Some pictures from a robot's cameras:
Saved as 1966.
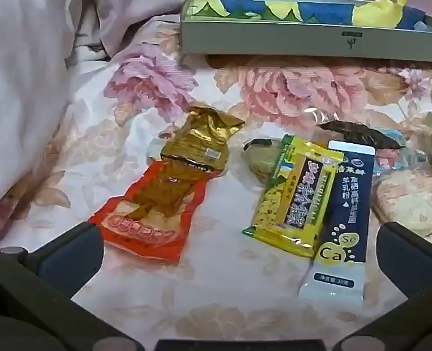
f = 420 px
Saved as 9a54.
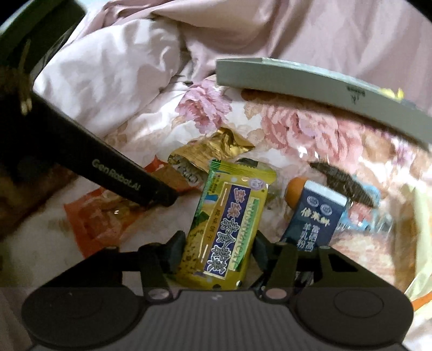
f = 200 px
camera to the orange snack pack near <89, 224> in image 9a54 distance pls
149 millimetres
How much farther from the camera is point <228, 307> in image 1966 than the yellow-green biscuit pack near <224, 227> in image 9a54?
145 millimetres
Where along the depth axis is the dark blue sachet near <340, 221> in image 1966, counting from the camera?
322 millimetres
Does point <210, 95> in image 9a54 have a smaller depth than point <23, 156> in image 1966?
yes
